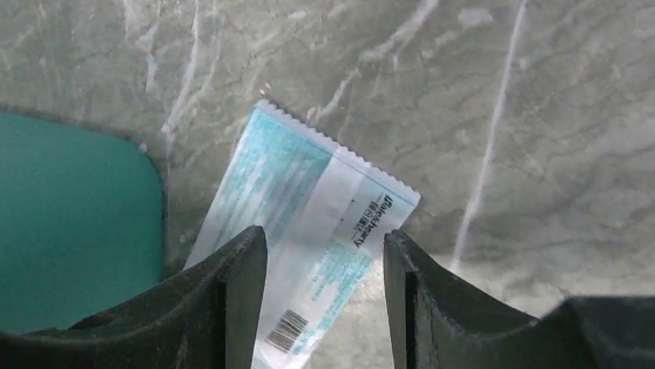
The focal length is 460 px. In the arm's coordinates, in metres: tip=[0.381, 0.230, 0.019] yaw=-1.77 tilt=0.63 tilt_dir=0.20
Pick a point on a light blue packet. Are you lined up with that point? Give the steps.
Light blue packet: at (326, 208)
Spot straight below the gripper: (337, 227)
Error right in the picture ≈ -0.003 m
Error up in the picture ≈ 0.006 m
Picture right, in the arm's axes = (cos(yaw), sin(yaw)) = (cos(-1.77), sin(-1.77)) = (-0.198, -0.980)
Picture up, in the arm's axes = (-sin(yaw), cos(yaw)) = (0.980, -0.198)
Move = error right × picture right + error up × picture up = -0.003 × (-0.198, -0.980) + 0.006 × (0.980, -0.198) = (0.006, 0.002) m
Target = tip + move = (0.381, 0.230) + (0.006, 0.002) = (0.387, 0.232) m
Length of the move = √(0.006² + 0.002²) = 0.006 m
Lined up (within 0.02 m)? 0.006 < 0.02, so yes
